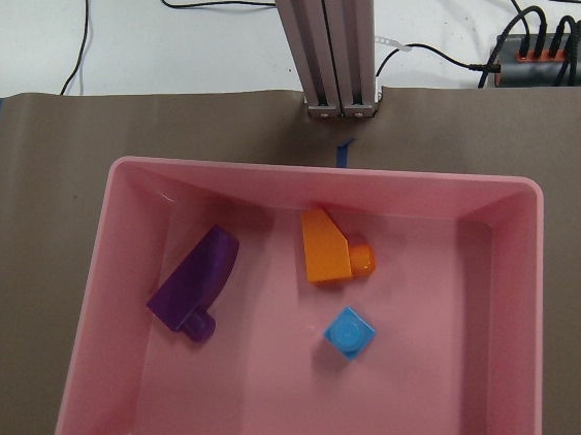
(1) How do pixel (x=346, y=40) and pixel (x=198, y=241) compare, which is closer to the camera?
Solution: The closer one is pixel (x=346, y=40).
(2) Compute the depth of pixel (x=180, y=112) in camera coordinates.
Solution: Roughly 501 mm.
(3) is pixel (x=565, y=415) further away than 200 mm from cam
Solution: Yes.
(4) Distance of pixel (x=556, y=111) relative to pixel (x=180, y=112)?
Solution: Looks like 365 mm.
